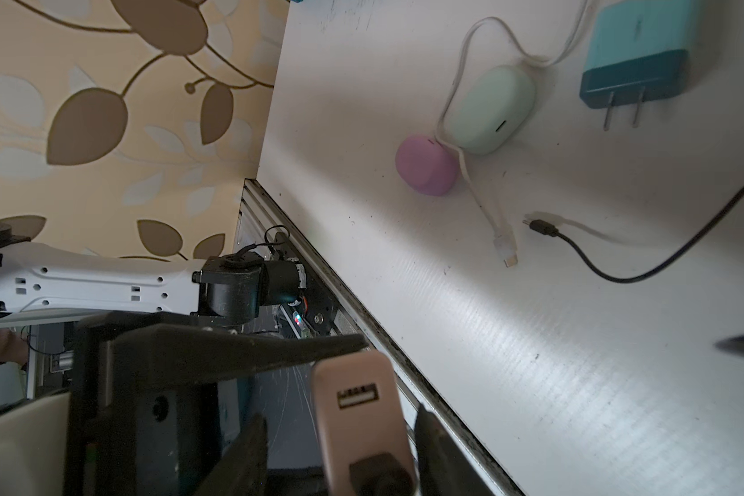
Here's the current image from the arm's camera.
What's the distance from my viewpoint to the teal wall charger at pixel (643, 38)? No need to be exact.
Roughly 15 centimetres.
Could you work out how far sideways the hand must move to line up with the teal wall charger at pixel (643, 38)? No need to be exact.
Right: 15 centimetres.
Vertical offset of the teal wall charger at pixel (643, 38) w.r.t. gripper axis, tool frame. No need to be exact.
Up: 11 centimetres.
